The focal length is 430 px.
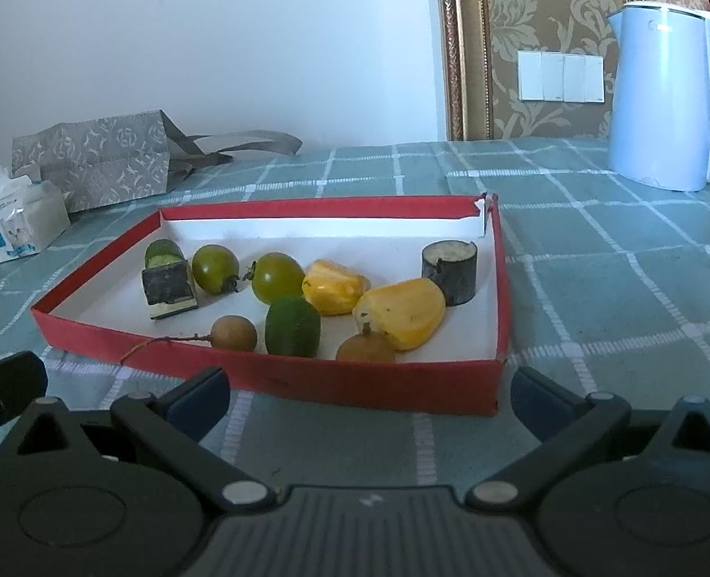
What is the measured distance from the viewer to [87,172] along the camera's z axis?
508mm

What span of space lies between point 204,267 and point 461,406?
196mm

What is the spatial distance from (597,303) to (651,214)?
19.3 cm

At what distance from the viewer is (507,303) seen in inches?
8.34

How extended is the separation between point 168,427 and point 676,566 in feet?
0.291

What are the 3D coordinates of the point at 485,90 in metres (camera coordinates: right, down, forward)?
(0.218, -0.331, 0.638)

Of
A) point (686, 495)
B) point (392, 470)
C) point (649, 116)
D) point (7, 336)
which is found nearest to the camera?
point (686, 495)

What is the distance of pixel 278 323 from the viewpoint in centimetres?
21.7

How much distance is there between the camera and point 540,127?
2.206 feet

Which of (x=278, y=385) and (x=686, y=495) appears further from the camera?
(x=278, y=385)

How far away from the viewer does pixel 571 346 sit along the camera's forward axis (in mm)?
218

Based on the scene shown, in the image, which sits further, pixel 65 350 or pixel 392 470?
pixel 65 350

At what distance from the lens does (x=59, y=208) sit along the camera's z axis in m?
0.478

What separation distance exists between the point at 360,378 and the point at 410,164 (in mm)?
404

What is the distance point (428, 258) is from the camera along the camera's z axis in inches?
10.00

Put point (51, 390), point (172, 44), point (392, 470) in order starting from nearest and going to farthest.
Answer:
point (392, 470), point (51, 390), point (172, 44)

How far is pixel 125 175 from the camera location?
20.25 inches

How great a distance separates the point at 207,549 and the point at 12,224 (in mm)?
553

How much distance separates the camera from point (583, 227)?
341 mm

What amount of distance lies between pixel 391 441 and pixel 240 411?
0.257 ft

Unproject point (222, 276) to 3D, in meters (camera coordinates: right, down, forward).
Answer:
(-0.093, -0.008, 0.290)

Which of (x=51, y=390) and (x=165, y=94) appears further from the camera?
(x=165, y=94)

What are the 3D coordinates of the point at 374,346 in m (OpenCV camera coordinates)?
(0.009, 0.029, 0.210)
